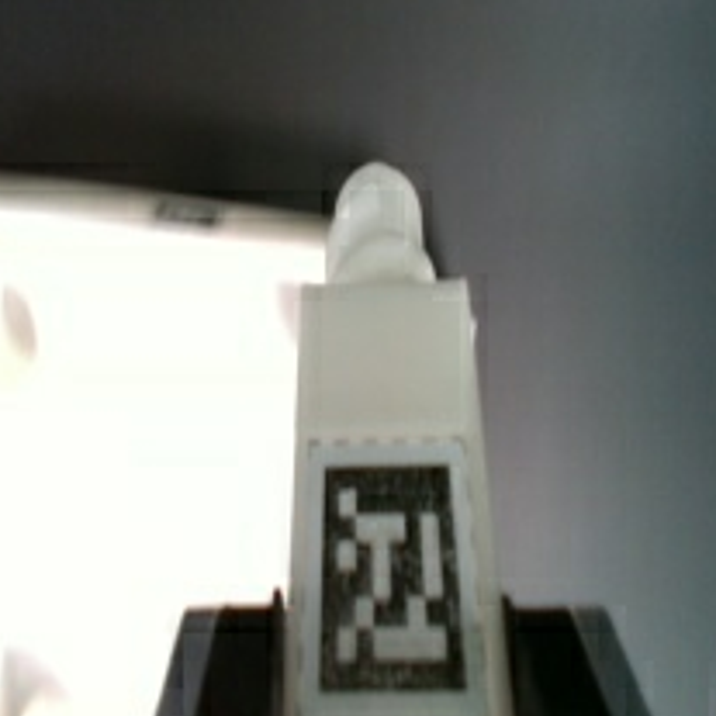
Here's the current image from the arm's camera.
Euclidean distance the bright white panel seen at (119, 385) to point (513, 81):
154 millimeters
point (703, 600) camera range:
261 millimeters
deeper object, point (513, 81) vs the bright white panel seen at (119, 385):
point (513, 81)
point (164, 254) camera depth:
193 millimeters
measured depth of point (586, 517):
248 millimeters
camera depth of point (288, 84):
203 millimeters
